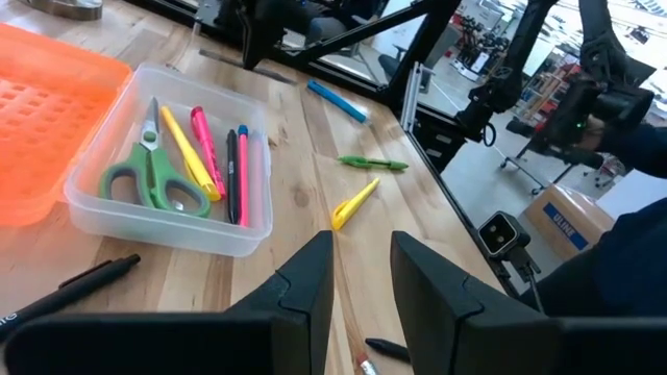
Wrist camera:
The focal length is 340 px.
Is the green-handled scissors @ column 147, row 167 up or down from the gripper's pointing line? down
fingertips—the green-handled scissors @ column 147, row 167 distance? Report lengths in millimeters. 235
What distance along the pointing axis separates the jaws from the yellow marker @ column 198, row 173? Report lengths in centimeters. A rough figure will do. 18
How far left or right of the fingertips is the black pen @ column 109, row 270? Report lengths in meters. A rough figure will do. 0.15 to the left
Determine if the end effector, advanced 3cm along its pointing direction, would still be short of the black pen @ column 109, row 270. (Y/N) Y.
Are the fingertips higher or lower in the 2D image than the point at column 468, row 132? Lower.
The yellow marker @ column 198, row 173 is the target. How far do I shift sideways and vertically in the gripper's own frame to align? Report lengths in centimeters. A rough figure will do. 13 to the left; 3 down
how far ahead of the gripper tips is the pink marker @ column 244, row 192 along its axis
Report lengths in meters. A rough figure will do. 0.20
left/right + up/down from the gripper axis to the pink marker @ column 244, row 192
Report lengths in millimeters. 95 to the left; 52 down
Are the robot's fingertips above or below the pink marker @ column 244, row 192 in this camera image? Below.
